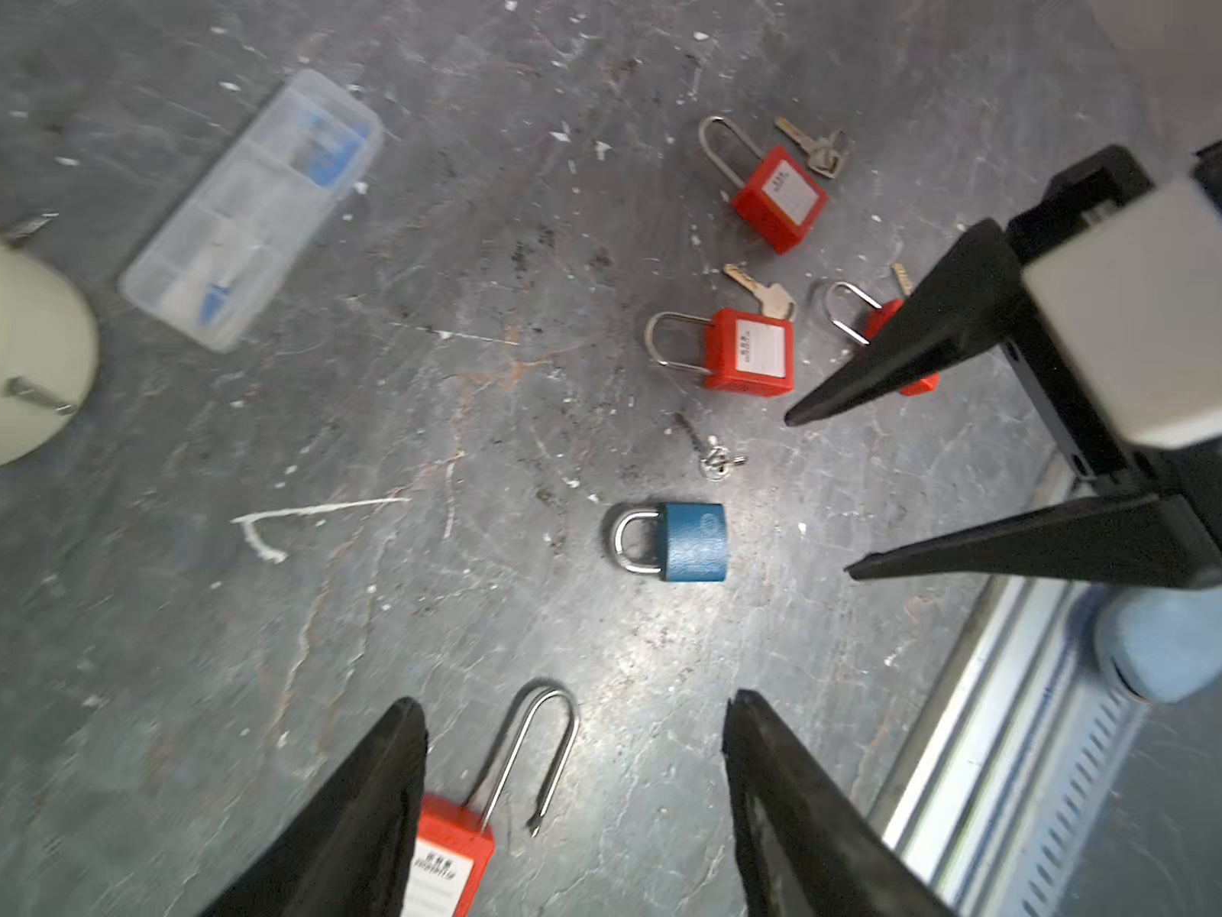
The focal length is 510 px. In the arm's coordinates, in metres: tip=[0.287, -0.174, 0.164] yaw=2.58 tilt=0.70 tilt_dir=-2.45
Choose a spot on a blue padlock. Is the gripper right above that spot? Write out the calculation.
Blue padlock: pixel (694, 540)
Spot straight below the gripper: (489, 616)
Error right in the image ~ 0.100 m
Error up in the image ~ 0.032 m
Image right, in the arm's axes = (cos(yaw), sin(yaw)) = (cos(2.58), sin(2.58)) = (-0.846, 0.533)
Image up, in the arm's axes = (-sin(yaw), cos(yaw)) = (-0.533, -0.846)
Move = error right * image right + error up * image up = 0.100 * (-0.846, 0.533) + 0.032 * (-0.533, -0.846) = (-0.102, 0.026) m
Goal = tip + move = (0.287, -0.174) + (-0.102, 0.026) = (0.185, -0.148) m
Distance to move = sqrt((-0.102)**2 + 0.026**2) = 0.105 m
Lined up (within 0.02 m)? 0.105 >= 0.02, so no
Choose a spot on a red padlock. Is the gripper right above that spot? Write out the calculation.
Red padlock: pixel (454, 850)
Spot straight below the gripper: (489, 616)
Error right in the image ~ -0.014 m
Error up in the image ~ -0.081 m
Image right, in the arm's axes = (cos(yaw), sin(yaw)) = (cos(2.58), sin(2.58)) = (-0.846, 0.533)
Image up, in the arm's axes = (-sin(yaw), cos(yaw)) = (-0.533, -0.846)
Move = error right * image right + error up * image up = -0.014 * (-0.846, 0.533) + (-0.081) * (-0.533, -0.846) = (0.055, 0.061) m
Goal = tip + move = (0.287, -0.174) + (0.055, 0.061) = (0.342, -0.113) m
Distance to move = sqrt(0.055**2 + 0.061**2) = 0.082 m
Lined up (within 0.02 m)? 0.082 >= 0.02, so no
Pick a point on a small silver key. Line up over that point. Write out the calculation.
Small silver key: pixel (713, 460)
Spot straight below the gripper: (489, 616)
Error right in the image ~ 0.122 m
Error up in the image ~ 0.073 m
Image right, in the arm's axes = (cos(yaw), sin(yaw)) = (cos(2.58), sin(2.58)) = (-0.846, 0.533)
Image up, in the arm's axes = (-sin(yaw), cos(yaw)) = (-0.533, -0.846)
Move = error right * image right + error up * image up = 0.122 * (-0.846, 0.533) + 0.073 * (-0.533, -0.846) = (-0.142, 0.003) m
Goal = tip + move = (0.287, -0.174) + (-0.142, 0.003) = (0.145, -0.171) m
Distance to move = sqrt((-0.142)**2 + 0.003**2) = 0.142 m
Lined up to begin with (within 0.02 m)? 0.142 >= 0.02, so no
